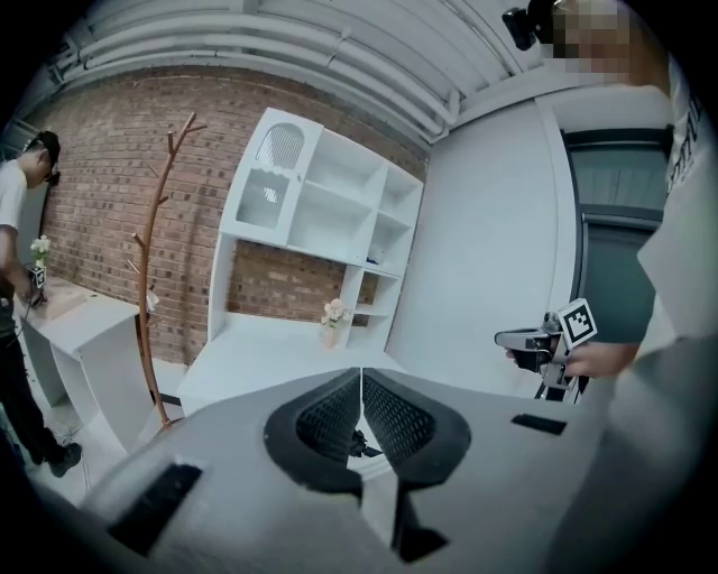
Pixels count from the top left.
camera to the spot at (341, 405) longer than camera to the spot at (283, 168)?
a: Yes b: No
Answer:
b
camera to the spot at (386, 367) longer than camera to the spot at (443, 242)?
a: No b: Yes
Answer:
a
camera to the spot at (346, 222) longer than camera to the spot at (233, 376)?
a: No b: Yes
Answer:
b
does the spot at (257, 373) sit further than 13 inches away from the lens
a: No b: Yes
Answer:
b
